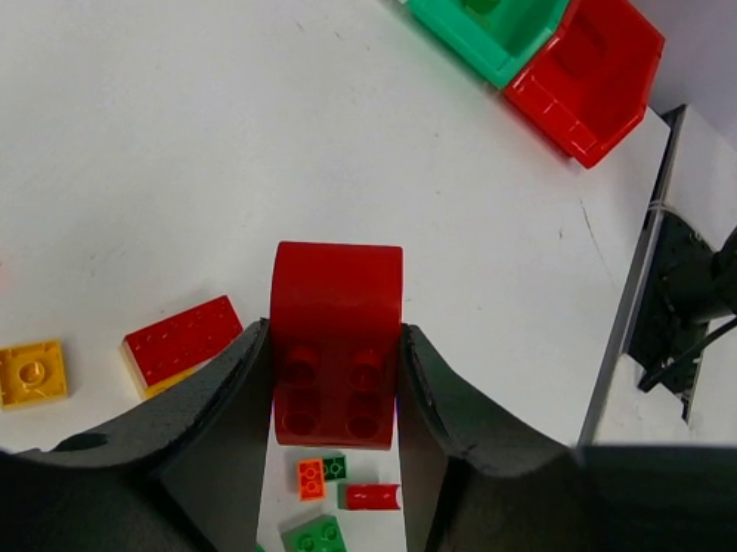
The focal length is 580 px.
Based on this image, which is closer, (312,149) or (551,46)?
(312,149)

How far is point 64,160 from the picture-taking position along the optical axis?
36.5 cm

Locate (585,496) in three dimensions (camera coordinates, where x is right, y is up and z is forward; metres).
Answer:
(0.013, -0.013, 0.035)

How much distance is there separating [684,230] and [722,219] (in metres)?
0.10

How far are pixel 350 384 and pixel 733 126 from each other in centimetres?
80.1

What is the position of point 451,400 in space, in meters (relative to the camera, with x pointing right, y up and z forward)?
(0.013, -0.020, 0.094)

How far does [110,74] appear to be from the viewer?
396 millimetres

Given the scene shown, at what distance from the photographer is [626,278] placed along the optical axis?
1.947ft

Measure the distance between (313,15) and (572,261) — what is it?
1.088ft

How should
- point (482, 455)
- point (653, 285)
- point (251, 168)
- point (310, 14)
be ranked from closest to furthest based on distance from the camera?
1. point (482, 455)
2. point (251, 168)
3. point (310, 14)
4. point (653, 285)

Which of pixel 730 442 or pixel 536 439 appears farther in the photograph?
pixel 730 442

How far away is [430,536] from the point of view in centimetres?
7.9

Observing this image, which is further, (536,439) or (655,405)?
(655,405)

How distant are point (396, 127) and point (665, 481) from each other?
1.622 ft

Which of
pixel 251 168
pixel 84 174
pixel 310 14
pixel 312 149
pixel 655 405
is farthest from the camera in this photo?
pixel 655 405

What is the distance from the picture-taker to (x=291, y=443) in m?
0.15

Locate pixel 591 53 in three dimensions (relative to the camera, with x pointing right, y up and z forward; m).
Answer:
(0.248, 0.248, 0.640)

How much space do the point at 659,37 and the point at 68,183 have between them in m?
0.59

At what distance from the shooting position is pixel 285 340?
0.450 feet

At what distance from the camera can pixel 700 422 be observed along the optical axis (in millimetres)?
588

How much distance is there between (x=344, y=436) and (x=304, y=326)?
0.03 metres

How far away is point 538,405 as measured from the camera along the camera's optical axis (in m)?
0.49

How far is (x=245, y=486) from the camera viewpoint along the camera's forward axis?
0.359 feet
